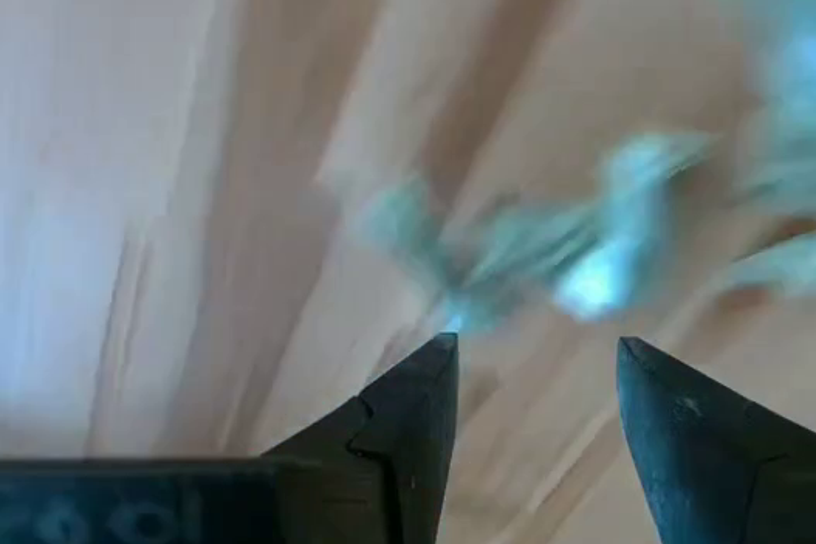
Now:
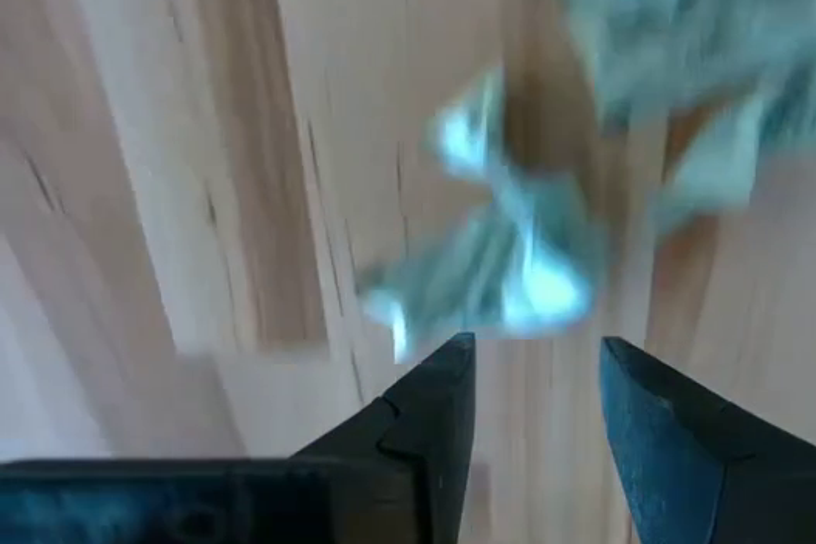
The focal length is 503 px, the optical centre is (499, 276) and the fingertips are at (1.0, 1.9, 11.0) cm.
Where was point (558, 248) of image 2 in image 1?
[633, 265]
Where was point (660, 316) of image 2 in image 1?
[685, 344]
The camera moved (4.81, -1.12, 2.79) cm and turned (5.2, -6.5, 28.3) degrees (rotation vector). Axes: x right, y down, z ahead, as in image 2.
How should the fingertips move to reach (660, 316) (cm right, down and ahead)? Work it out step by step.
Match in image 1: (685, 344)
Lens distortion: small
With the camera's turn undone = (685, 344) rotated by (-5.2, 6.5, -28.3) degrees = (775, 277)
Parallax in x = 775 - 660 = 115 px
Pixels from centre = 775 - 499 = 276 px
Depth = (focal length · move right - pixels from centre · move ahead) / parallax = (503 · 4.81 - 276 · 2.79) / 115 = (2419.43 - 770.04) / 115 = 1649.39 / 115 = 14.3 cm
Right of the camera = (x - centre x) · depth / focal length = (660 - 499) · 14.3 / 503 = 4.6 cm
Down from the camera = (y - centre y) · depth / focal length = (316 - 276) · 14.3 / 503 = 1.1 cm
Offset = (right, down, depth) - fingertips = (4.6, 1.1, 14.3) - (1.0, 1.9, 11.0) = (3.6, -0.8, 3.3) cm
Between the fingers? no
